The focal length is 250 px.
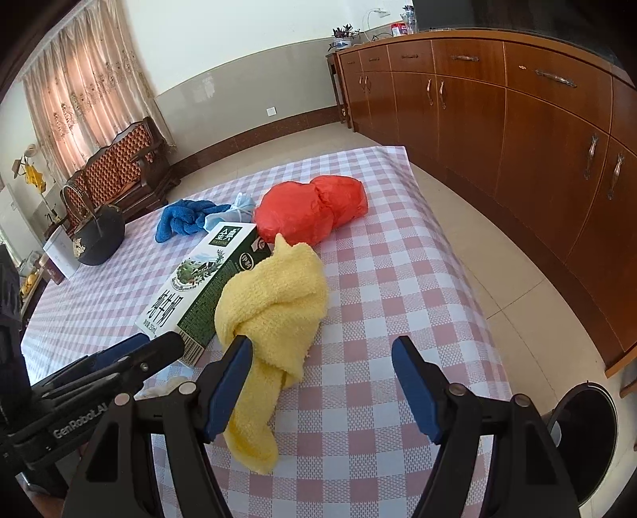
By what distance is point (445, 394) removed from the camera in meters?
0.068

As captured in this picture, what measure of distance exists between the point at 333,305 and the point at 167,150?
2679mm

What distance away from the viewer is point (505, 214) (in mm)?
710

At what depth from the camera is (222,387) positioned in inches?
3.00

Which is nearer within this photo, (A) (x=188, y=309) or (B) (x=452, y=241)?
(A) (x=188, y=309)

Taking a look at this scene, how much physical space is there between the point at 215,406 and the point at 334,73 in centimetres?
254.1

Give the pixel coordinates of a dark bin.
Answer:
(585, 430)

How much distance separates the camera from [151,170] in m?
1.602

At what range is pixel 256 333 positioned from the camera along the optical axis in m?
0.121

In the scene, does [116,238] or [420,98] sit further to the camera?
[420,98]

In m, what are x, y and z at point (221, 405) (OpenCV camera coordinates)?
(-0.035, 0.047, 0.073)

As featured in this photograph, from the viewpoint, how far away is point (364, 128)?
65.64 inches

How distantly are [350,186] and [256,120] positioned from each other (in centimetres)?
243.2

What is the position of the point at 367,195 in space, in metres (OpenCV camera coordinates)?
(0.052, -0.089, 0.261)

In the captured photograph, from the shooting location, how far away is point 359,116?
163.2cm

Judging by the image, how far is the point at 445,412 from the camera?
2.47 inches

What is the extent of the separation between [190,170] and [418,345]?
2.767 metres

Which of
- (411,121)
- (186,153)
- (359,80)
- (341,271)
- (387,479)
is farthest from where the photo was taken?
(186,153)
